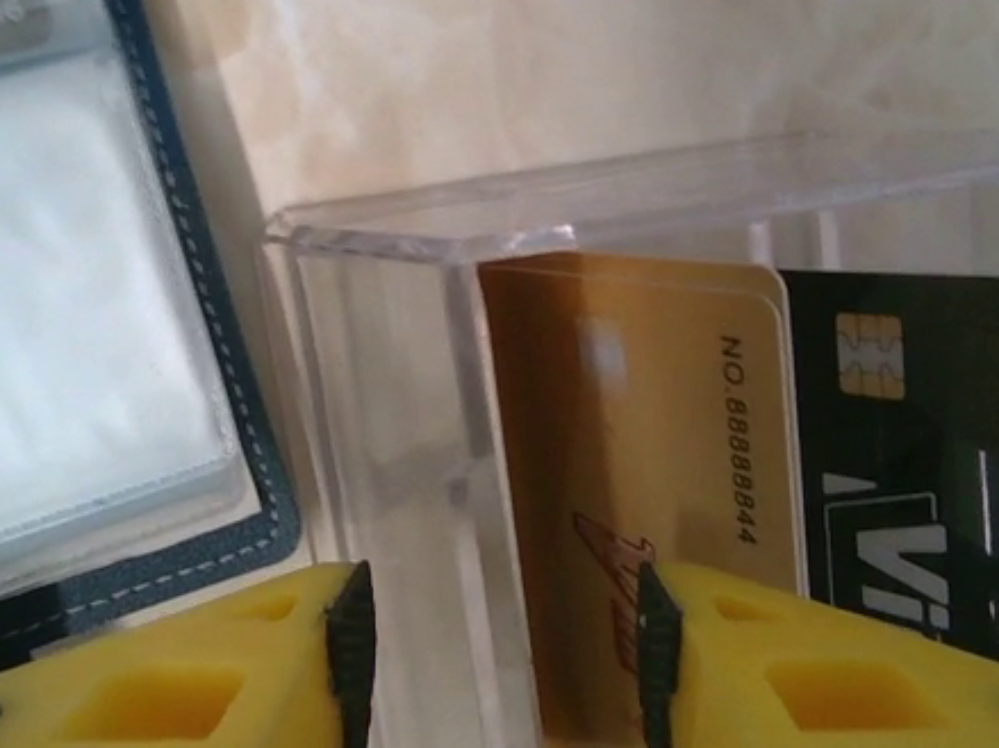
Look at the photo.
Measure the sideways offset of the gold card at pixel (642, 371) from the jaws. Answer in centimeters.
right 1.6

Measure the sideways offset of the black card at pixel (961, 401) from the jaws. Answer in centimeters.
right 5.4

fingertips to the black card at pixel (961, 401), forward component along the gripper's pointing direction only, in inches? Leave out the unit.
0.8

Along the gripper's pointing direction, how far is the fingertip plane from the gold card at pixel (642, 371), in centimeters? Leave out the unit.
2.3

